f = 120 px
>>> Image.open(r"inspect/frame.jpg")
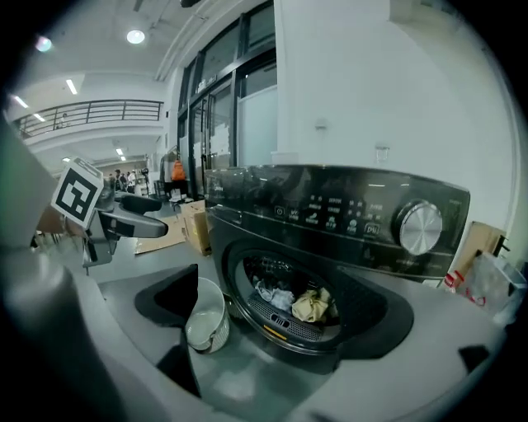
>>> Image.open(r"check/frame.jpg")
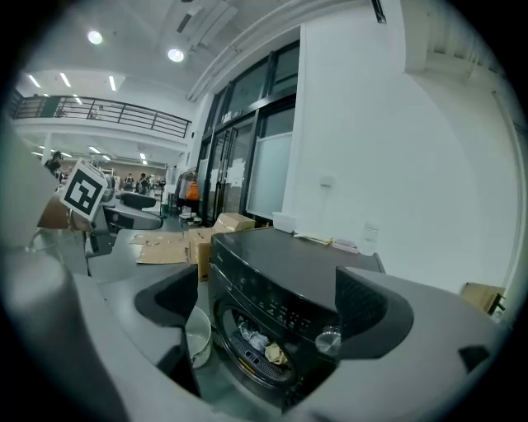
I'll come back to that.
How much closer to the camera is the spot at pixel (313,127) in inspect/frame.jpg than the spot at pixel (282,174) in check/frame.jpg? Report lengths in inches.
30.3 in
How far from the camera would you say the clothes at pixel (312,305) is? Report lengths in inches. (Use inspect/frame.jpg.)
14.8 in
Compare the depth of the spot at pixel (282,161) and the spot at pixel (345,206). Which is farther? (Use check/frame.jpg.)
The spot at pixel (282,161)
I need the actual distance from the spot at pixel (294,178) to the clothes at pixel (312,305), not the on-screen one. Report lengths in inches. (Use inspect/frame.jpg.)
18.3 in
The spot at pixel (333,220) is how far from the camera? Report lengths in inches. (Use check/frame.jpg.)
35.3 in
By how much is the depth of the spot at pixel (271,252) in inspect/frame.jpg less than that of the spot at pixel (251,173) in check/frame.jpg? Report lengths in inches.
66.3 in
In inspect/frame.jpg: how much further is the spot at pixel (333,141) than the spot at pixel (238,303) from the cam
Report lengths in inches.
13.0 in
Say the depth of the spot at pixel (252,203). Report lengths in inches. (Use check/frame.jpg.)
76.2 in
